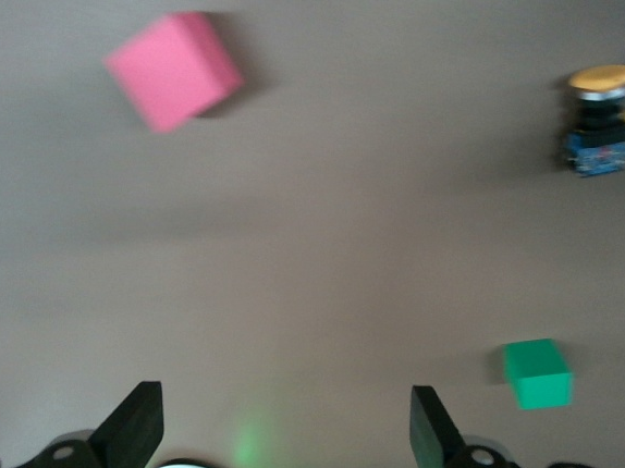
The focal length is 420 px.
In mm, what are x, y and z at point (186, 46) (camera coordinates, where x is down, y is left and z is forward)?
(-126, 85, 287)

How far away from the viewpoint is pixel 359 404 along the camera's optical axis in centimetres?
52.6

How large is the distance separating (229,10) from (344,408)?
0.457 meters

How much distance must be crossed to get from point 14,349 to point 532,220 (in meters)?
0.616

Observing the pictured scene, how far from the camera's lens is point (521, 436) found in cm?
53.5

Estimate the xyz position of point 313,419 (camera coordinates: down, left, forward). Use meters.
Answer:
(0.245, -0.001, 0.546)

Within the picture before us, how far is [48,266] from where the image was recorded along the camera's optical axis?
1.498ft

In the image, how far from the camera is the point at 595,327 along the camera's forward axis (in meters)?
0.444

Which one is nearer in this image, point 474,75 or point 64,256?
point 474,75

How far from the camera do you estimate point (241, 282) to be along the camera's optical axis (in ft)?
1.471

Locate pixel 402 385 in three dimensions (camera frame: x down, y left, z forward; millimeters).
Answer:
(185, -109, 505)

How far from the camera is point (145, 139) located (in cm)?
38.1

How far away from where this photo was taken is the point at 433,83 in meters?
0.341

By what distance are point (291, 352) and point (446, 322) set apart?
0.180 m

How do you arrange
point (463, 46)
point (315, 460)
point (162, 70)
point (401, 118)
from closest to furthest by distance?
1. point (162, 70)
2. point (463, 46)
3. point (401, 118)
4. point (315, 460)

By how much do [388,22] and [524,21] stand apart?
10.1cm

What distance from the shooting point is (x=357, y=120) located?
1.180 ft

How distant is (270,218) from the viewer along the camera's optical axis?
41.0cm

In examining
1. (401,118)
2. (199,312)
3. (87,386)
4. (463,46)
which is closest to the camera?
(463,46)

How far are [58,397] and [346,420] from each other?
392mm

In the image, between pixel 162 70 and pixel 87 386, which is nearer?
pixel 162 70

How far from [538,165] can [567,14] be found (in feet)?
0.381

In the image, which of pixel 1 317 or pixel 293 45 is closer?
pixel 293 45
